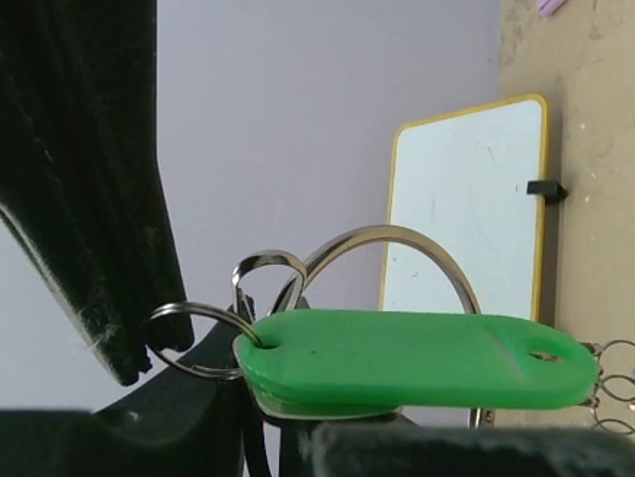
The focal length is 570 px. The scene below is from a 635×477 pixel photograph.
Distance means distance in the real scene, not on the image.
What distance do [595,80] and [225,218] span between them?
441 mm

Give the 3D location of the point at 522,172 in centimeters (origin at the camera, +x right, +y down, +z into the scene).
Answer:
(20.5, -6.6, 56.8)

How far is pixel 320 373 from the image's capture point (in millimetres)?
79

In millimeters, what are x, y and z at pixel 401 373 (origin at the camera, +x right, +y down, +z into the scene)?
(12, 18, 78)

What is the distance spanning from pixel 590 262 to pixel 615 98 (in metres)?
0.140

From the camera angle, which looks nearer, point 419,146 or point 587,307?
point 587,307

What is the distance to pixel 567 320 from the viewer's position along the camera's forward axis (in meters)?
0.525

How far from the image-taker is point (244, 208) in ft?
2.378

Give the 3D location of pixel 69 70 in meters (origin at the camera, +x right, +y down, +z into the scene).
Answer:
(-0.033, -0.022, 0.073)

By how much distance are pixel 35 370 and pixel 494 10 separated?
0.782 m

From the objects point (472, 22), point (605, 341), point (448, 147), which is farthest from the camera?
point (472, 22)

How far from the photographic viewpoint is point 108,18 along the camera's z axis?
75mm

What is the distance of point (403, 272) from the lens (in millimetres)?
677

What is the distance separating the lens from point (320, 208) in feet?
2.404

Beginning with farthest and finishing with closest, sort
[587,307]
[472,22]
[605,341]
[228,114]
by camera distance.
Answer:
[472,22] > [228,114] > [587,307] > [605,341]

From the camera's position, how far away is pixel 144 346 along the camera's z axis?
81 millimetres

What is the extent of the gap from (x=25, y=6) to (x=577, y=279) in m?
0.523

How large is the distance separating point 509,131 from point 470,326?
543 mm

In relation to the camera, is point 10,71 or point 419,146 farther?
point 419,146

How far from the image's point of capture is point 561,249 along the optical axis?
1.800 ft

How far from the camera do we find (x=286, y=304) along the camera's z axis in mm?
135

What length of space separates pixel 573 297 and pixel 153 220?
0.511 metres
